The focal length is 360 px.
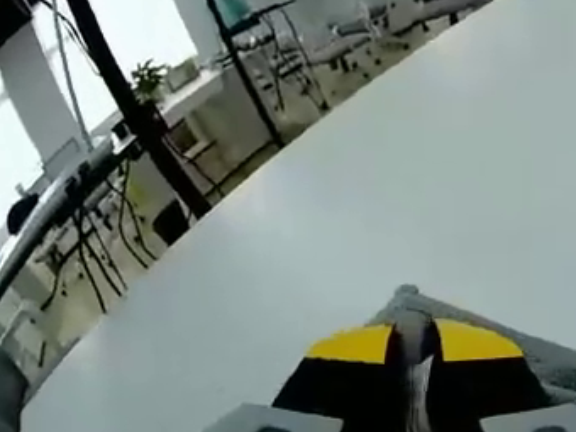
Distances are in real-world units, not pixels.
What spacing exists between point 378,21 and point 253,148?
166.8cm

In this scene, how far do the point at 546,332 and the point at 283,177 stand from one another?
0.283 metres

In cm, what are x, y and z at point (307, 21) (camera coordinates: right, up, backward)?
(12.8, 251.4, -422.9)

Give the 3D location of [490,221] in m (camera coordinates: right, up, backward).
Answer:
(0.110, -0.005, -0.176)

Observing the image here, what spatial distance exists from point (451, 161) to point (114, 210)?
382.2 cm

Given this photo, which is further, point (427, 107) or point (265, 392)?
point (427, 107)

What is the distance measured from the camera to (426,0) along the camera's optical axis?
2054 mm

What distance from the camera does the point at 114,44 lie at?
360.7 cm

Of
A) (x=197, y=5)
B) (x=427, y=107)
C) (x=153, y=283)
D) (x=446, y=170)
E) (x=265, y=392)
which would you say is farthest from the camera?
(x=197, y=5)

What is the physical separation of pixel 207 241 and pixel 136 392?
16.1 centimetres

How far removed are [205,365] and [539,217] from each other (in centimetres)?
22.1

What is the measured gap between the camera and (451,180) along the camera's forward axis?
219 mm

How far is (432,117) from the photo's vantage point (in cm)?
29.5

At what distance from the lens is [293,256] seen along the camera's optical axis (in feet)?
0.833

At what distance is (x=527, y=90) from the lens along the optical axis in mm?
244

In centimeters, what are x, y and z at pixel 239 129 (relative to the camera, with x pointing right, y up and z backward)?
(-40.2, 66.2, -279.6)

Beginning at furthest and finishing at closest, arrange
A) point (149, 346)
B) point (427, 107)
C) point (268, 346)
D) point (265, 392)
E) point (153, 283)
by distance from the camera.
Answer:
point (153, 283) → point (427, 107) → point (149, 346) → point (268, 346) → point (265, 392)

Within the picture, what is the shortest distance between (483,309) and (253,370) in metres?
0.130

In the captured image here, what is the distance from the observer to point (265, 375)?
18.9cm

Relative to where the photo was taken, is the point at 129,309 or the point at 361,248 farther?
the point at 129,309

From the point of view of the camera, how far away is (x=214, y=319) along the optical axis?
25.1cm

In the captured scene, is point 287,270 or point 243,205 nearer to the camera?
point 287,270

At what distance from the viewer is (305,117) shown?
2797mm
